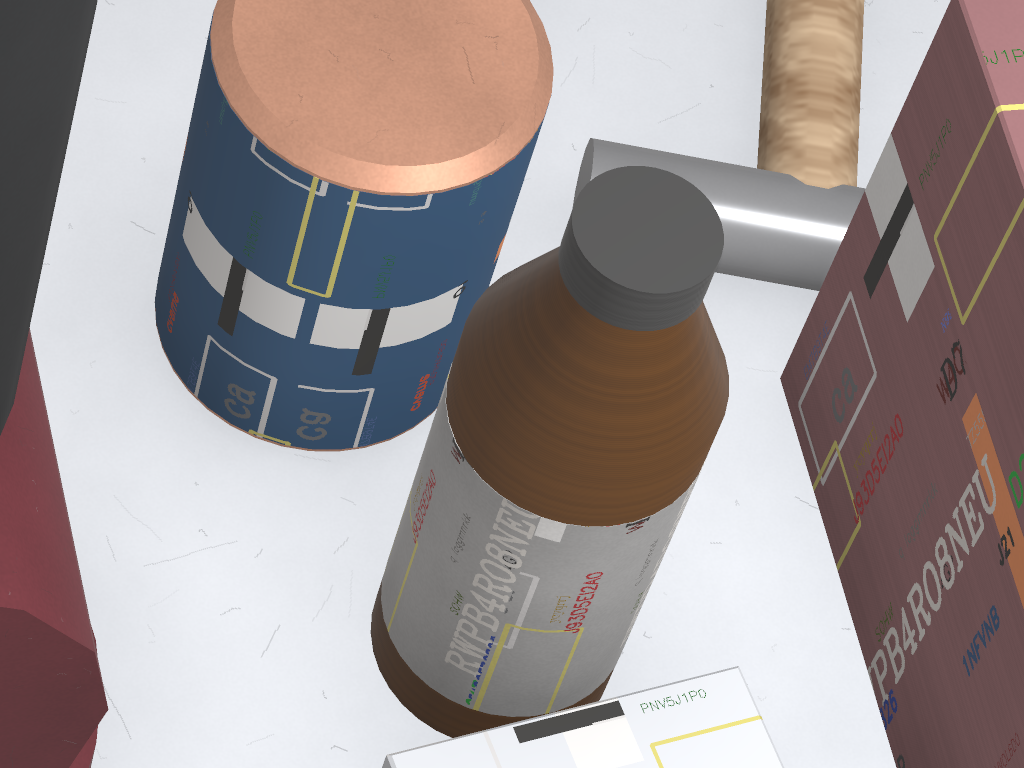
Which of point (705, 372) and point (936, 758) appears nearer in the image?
point (705, 372)

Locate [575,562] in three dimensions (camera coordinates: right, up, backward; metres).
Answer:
(0.013, -0.037, -0.813)

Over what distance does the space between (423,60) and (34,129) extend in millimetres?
222

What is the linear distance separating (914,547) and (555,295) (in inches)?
5.43

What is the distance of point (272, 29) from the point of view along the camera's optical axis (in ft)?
2.75

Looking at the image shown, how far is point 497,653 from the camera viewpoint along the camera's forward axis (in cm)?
84.6

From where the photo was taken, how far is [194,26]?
97.4 centimetres

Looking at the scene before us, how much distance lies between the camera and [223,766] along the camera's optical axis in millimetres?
864

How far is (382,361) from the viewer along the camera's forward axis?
0.88m

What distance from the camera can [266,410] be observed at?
2.943 ft

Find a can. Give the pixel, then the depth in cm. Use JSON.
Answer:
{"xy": [344, 207], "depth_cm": 83.0}

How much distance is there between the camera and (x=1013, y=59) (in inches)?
32.21

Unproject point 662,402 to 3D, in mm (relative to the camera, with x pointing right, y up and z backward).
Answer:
(30, -4, -781)

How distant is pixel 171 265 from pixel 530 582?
0.13 metres

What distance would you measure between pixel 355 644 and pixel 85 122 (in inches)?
6.01

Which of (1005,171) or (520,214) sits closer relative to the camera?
(1005,171)

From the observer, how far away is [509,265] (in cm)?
95.2

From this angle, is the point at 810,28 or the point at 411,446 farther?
the point at 810,28
